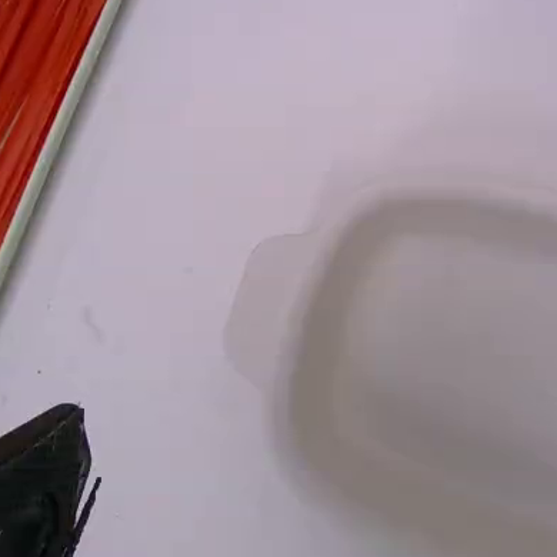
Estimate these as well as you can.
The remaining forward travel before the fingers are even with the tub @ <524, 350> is 13.0 cm.
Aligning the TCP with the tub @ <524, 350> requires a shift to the right.
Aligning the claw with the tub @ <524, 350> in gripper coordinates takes 7.4 cm right and 8.6 cm down.
